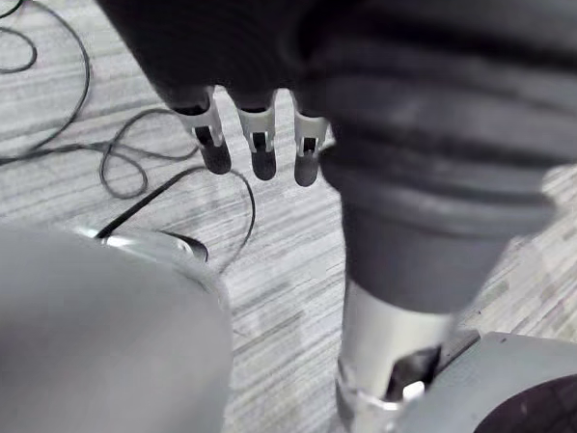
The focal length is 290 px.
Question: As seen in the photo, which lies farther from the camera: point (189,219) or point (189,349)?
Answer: point (189,219)

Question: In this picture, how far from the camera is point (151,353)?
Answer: roughly 13.1 cm

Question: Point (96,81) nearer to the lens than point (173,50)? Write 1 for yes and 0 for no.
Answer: 0

